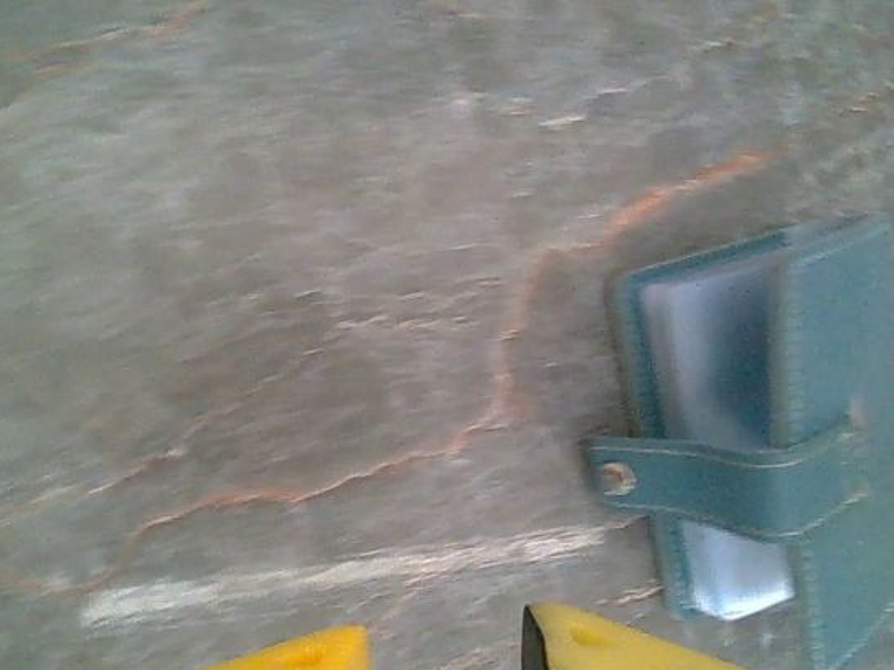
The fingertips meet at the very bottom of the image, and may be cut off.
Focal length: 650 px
From the end effector fingertips to the teal stitched fold-over card holder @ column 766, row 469 it is 8.6 cm.
